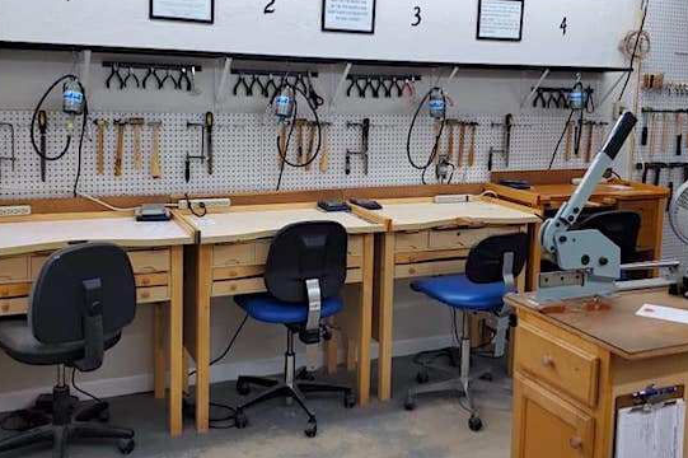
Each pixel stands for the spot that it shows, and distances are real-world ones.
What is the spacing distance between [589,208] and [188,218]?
2.08 metres

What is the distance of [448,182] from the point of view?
4431 mm

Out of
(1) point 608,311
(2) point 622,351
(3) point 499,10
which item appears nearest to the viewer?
(2) point 622,351

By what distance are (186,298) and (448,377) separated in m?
1.43

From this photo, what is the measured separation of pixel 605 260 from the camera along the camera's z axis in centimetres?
239

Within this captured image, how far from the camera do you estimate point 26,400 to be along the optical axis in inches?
143

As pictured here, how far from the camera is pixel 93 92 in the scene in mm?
3589

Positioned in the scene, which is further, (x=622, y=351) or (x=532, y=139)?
(x=532, y=139)

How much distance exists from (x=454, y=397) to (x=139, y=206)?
1.76 metres

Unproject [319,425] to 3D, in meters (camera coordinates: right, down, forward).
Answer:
(-0.11, 0.87, 3.52)

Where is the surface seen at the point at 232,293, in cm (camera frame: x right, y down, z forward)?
(-47, 27, 337)

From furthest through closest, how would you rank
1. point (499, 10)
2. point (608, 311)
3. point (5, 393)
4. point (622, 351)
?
point (499, 10) → point (5, 393) → point (608, 311) → point (622, 351)

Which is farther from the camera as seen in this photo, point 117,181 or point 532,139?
point 532,139

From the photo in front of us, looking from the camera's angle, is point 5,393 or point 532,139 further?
point 532,139

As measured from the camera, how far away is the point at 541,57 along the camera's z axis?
180 inches

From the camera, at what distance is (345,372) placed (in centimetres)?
417

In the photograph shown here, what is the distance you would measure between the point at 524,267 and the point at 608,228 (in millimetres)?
445

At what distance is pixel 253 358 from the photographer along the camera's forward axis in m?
4.10

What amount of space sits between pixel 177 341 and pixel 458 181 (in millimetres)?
1902

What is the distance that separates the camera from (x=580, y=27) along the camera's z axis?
4657 millimetres

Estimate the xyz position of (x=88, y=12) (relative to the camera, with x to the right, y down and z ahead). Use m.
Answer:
(-1.14, -0.97, 3.52)

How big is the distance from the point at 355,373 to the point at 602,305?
6.40ft

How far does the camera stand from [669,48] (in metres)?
4.99
